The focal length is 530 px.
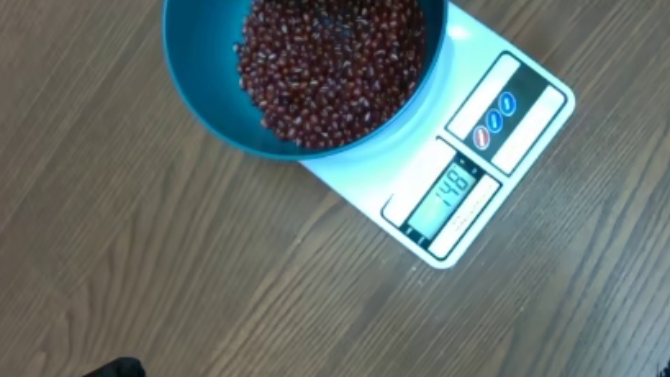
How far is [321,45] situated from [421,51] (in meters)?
0.065

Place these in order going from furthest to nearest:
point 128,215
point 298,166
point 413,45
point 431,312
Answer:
point 128,215 > point 298,166 > point 431,312 > point 413,45

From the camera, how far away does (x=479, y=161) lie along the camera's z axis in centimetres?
35.1

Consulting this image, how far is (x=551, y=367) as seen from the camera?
0.341 m

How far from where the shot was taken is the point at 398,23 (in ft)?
1.110

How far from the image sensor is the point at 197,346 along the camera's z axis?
41.7 centimetres

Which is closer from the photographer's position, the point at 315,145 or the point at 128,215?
the point at 315,145

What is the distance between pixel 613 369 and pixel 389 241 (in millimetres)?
176

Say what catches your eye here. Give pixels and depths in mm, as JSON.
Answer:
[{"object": "scale", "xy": [531, 86], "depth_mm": 344}, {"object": "bowl", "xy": [205, 53], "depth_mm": 354}]

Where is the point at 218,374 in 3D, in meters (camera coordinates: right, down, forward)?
(-0.085, 0.139, 0.410)

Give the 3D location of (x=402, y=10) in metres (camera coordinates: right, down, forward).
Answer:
(0.044, -0.113, 0.339)

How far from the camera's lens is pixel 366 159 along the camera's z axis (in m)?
0.370

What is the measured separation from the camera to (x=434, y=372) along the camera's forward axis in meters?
0.363

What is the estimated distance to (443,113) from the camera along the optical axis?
35.7 centimetres

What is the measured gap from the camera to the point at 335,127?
1.111ft

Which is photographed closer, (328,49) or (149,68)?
(328,49)

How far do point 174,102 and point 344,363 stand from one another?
0.790ft

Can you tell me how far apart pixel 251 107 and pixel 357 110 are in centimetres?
7.6
